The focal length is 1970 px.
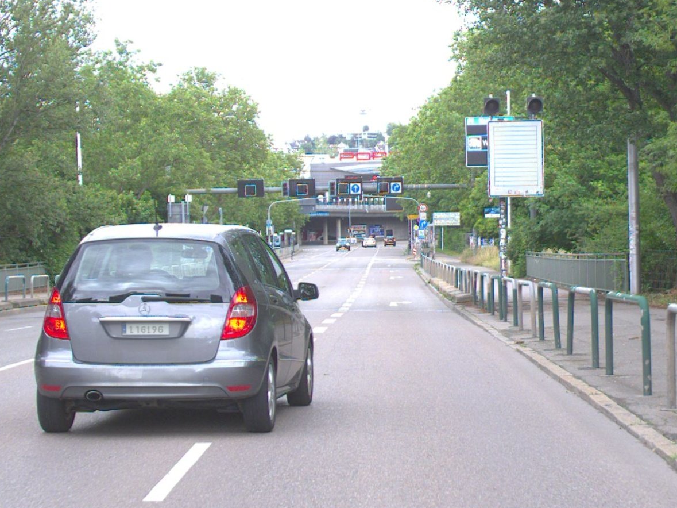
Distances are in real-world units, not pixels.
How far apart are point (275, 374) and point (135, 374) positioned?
1.11 metres

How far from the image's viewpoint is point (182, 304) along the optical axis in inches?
537

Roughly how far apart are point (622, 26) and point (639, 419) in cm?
3075

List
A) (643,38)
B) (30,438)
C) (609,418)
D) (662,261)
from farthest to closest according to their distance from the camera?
(662,261), (643,38), (609,418), (30,438)

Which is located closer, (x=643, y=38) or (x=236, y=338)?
(x=236, y=338)

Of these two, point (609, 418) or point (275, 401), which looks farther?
point (609, 418)

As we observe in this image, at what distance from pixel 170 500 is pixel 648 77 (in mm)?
36515

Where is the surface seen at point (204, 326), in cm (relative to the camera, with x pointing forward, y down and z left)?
(1357, 49, 92)

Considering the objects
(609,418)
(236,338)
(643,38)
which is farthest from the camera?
(643,38)

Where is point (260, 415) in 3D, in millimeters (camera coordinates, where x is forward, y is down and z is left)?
(13706, 1115, 539)

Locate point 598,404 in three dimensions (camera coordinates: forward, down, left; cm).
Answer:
(1758, 134, -233)

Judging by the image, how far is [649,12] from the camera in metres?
44.0

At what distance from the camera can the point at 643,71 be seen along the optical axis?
46218 millimetres

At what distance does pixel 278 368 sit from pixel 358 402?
361cm

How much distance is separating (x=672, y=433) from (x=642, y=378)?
229 inches

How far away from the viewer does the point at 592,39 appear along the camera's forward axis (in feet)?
144

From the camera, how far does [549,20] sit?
45.1m

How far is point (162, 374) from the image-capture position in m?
13.6

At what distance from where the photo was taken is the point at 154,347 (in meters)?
13.6

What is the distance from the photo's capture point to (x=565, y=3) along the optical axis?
5079 cm

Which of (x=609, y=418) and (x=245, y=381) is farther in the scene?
(x=609, y=418)

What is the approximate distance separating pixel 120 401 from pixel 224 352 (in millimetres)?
785

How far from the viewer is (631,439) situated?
14351mm
